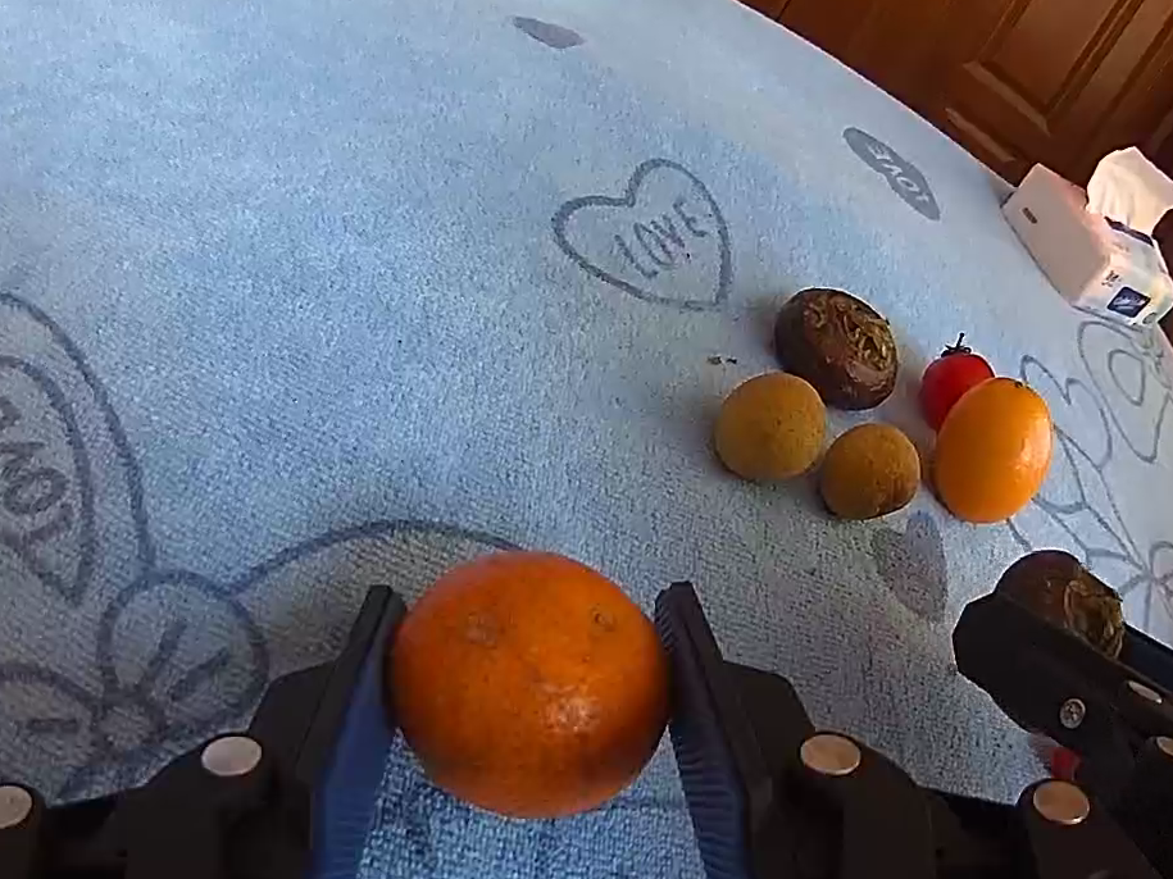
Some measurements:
Looking at the dark fruit seen at (833, 341) and the tangerine seen at (527, 670), the one further back is the dark fruit.
